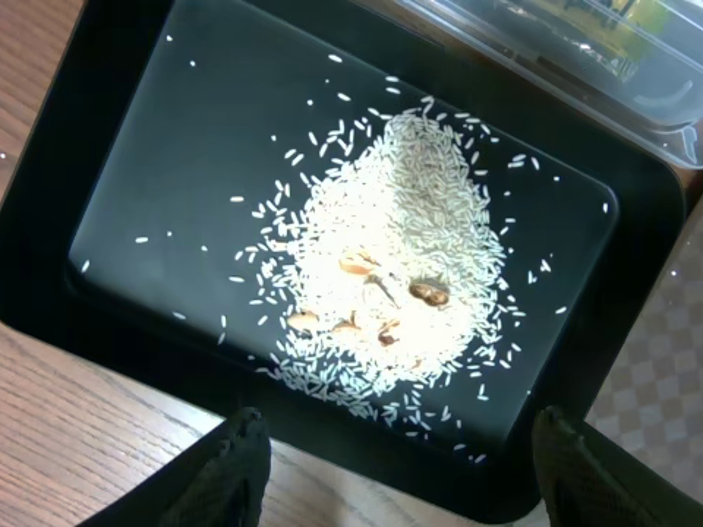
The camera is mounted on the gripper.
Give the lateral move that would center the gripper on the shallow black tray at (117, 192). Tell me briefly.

Looks like 13.9 cm to the left.

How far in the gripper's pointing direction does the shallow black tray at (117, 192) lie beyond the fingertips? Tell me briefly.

Estimated 15.6 cm.

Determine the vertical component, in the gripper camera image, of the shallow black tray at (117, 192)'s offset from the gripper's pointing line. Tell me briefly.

Looks like 0.1 cm up.

